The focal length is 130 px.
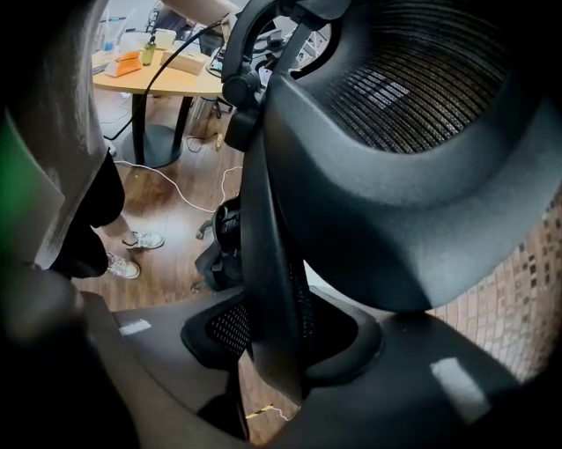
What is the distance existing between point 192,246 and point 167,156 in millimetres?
788

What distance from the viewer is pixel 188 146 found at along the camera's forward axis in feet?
3.211

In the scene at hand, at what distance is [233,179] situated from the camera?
4.084 feet

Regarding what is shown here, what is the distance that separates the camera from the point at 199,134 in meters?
1.095

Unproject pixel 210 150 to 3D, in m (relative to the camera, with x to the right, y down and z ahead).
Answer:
(-0.711, -0.740, 1.144)

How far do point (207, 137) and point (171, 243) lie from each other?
1.133m

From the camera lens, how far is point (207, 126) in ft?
3.900

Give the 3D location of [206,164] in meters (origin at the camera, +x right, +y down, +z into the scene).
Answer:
(-0.697, -0.561, 1.078)

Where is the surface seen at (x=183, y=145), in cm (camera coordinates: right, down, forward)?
(-90.2, -72.3, 95.0)

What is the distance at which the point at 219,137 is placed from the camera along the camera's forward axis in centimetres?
126.7

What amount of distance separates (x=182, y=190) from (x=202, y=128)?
2.735 feet

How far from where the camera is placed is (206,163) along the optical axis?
1081 mm

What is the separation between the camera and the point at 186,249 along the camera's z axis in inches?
30.76

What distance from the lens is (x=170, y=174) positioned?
0.823 metres

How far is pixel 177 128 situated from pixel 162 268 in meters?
1.081

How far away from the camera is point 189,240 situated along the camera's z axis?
0.818 meters
